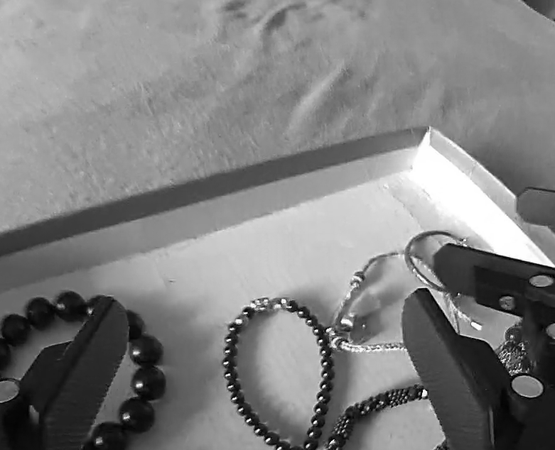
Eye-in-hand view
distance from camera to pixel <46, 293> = 19.1 centimetres
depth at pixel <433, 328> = 9.6 centimetres
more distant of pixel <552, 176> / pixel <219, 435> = pixel <552, 176>
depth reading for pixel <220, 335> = 19.3 centimetres
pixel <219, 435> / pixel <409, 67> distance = 39.9 centimetres
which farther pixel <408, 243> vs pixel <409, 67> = pixel <409, 67>
